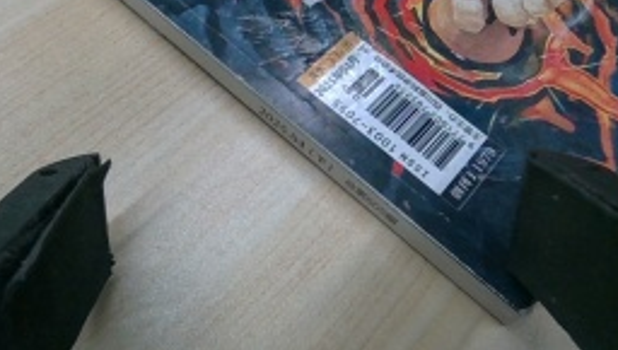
distance from point (527, 39) to point (363, 327)?
a. 0.039 meters b. 0.082 meters
=> b.
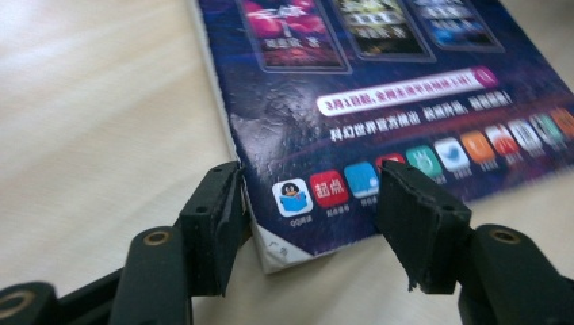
distance from point (363, 217) to point (394, 218)?
a. 0.046 meters b. 0.076 meters c. 0.028 meters d. 0.017 meters
=> d.
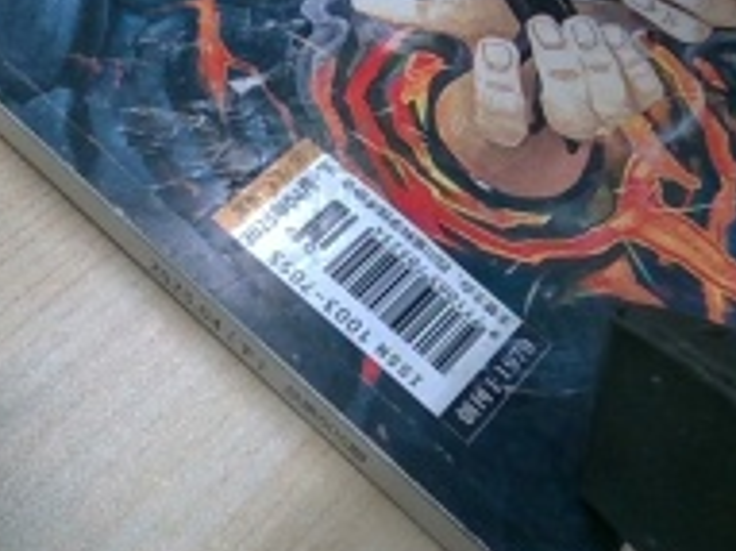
distance from point (260, 225) to point (595, 510)?
a. 0.076 meters b. 0.037 meters c. 0.109 meters d. 0.053 meters
=> d.
